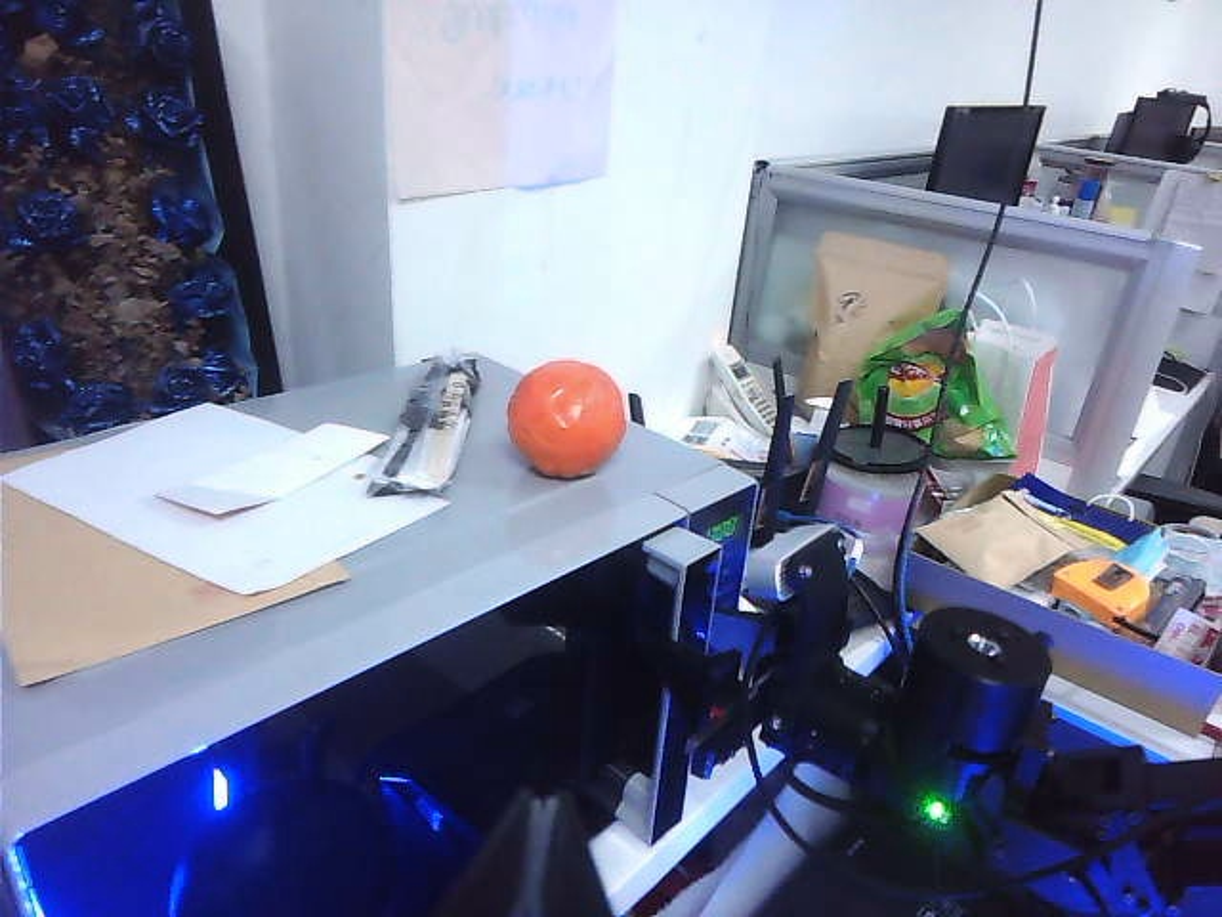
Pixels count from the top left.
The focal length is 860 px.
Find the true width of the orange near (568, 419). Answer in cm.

Around 7.5cm

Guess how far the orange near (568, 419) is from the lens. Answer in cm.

Around 52.7cm

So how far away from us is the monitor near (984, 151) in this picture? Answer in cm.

Around 162.7cm

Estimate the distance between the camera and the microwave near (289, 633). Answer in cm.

Around 40.0cm

